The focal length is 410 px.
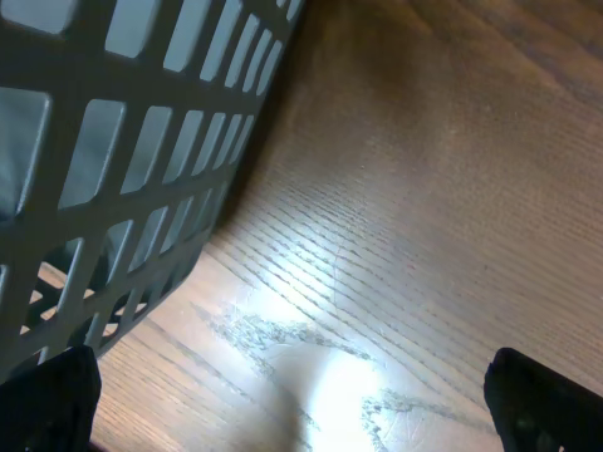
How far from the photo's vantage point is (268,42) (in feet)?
0.56

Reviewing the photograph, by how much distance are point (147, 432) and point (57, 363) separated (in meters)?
0.28

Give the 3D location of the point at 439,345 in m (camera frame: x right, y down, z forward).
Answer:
(0.083, 0.073, 0.249)

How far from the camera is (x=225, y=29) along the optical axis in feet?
0.41

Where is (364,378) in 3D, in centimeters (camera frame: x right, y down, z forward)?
(4.1, 9.9, 26.5)

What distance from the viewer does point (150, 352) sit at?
0.30 metres

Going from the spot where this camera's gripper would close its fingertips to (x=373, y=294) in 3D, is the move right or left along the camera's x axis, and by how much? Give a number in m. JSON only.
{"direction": "right", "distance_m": 0.048}

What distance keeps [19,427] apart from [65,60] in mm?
67

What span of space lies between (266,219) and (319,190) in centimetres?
3.9

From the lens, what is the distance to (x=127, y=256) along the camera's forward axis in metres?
0.14

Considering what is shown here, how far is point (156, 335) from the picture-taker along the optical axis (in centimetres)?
29.9

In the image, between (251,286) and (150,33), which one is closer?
(150,33)

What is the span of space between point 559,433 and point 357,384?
20.5 centimetres

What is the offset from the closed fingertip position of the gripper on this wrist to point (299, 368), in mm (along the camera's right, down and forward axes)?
(2, 62, 180)

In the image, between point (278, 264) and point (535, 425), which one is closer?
point (535, 425)

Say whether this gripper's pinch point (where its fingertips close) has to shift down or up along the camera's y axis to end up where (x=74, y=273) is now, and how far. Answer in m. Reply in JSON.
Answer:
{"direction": "up", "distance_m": 0.021}

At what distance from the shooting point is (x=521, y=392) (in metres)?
0.08

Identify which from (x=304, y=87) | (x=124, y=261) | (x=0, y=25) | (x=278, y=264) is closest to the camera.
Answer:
(x=0, y=25)

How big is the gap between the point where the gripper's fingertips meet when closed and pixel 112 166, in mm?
66

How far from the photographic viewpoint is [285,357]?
0.905 feet

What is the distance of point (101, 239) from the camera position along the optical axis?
0.11 metres

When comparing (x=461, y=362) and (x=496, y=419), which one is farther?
(x=461, y=362)

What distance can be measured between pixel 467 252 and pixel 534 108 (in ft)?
0.27

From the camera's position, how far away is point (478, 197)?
8.98 inches

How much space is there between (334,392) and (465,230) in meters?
0.14

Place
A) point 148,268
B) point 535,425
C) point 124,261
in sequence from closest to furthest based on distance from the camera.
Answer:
point 535,425 < point 124,261 < point 148,268

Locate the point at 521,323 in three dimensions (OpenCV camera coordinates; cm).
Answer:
(12.5, 5.5, 23.5)
